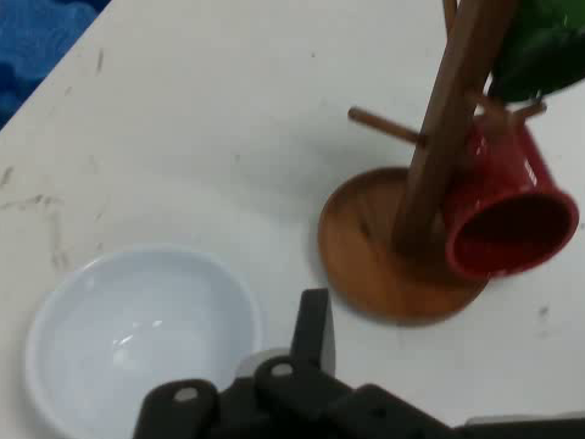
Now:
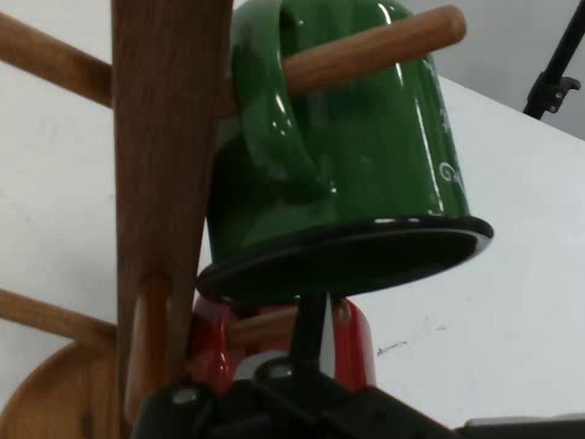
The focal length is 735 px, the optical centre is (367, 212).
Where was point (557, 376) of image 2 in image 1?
out of view
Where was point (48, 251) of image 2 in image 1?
[298, 139]
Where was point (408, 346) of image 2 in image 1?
hidden
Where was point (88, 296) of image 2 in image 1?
[332, 163]
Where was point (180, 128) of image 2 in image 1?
out of view
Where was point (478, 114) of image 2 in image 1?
hidden
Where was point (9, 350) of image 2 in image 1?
[299, 197]
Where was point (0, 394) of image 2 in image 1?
[304, 221]
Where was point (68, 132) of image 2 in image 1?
[281, 64]
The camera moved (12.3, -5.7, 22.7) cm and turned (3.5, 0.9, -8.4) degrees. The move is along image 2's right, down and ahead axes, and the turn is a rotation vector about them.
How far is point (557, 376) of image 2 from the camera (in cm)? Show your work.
Match in image 1: out of view, so can't triangulate
Estimated depth ≈ 47.0 cm
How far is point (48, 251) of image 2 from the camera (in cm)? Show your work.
Match in image 1: (298, 139)
Lens distortion: small
Corrected for the turn = (298, 139) rotated by (-3.5, -0.9, 8.4) degrees = (295, 174)
Parallax in x = 295 - 48 = 247 px
Pixels from centre = 295 - 367 = -72 px
Depth = (focal length × move right - pixels from centre × move ahead) / parallax = (735 × 12.3 - (-72) × 22.7) / 247 = (9040.5 - (-1634.4)) / 247 = 10674.9 / 247 = 43.2 cm
